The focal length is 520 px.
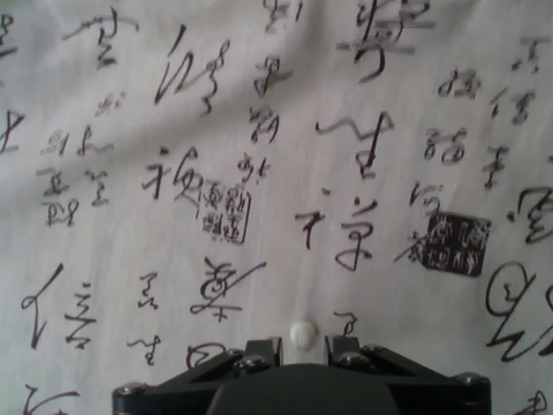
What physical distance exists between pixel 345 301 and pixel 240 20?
0.151 meters

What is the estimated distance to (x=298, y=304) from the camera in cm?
27.5

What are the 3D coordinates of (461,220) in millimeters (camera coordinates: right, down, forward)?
(93, 7, 257)

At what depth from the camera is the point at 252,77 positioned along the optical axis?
263 millimetres

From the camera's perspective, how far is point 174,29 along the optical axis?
10.41 inches

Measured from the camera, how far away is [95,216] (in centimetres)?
29.0

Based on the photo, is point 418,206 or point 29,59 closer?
point 418,206

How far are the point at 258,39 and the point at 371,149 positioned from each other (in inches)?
3.07

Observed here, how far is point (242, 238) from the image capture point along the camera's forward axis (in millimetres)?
278

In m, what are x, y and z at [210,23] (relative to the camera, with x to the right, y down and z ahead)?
(-0.033, -0.091, 0.260)

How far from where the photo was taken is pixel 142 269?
0.945 feet

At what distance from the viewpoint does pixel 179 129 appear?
27.5 cm

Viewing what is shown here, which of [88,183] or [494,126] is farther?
[88,183]

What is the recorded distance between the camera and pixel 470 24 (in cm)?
24.8

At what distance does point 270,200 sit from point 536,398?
16.8 centimetres

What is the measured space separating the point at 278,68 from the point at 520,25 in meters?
0.119

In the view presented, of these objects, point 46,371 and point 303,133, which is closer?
point 303,133

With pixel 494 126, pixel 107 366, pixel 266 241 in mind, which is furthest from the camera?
pixel 107 366

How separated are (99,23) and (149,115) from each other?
5.2 centimetres

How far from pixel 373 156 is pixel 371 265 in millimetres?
56

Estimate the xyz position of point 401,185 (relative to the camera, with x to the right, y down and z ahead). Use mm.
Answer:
(64, -11, 261)

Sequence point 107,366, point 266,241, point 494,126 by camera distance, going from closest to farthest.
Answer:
point 494,126 < point 266,241 < point 107,366

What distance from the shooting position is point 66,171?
28.8 centimetres
